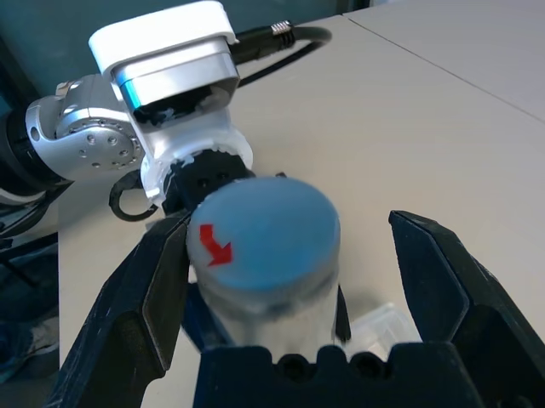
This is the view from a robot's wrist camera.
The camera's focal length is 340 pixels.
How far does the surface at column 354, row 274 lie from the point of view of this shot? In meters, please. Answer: Estimated at 0.300 meters.
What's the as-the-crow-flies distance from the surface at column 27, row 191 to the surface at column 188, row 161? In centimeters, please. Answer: It comes to 16.0 centimeters.
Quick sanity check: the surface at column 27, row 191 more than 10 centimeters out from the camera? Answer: yes
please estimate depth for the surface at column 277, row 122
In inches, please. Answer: 19.1 inches from the camera.
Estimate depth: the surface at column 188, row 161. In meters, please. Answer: 0.188 meters, roughly.
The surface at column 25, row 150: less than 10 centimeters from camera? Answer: no
